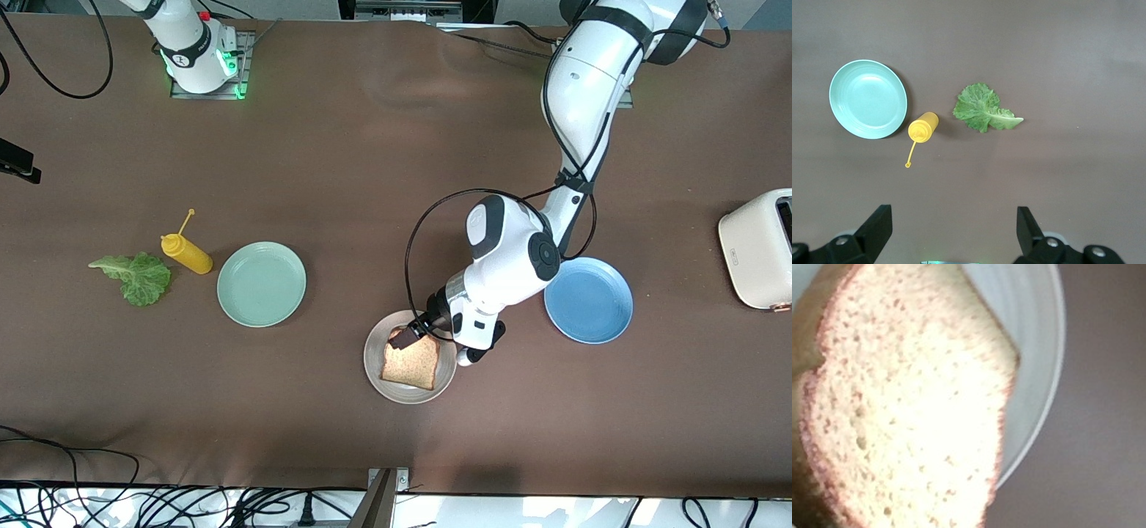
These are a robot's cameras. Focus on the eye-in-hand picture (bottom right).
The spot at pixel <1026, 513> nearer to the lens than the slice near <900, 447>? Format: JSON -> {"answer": false}
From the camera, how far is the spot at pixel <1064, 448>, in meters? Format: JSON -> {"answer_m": 0.335}
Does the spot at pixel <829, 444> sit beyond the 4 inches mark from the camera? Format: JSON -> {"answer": true}
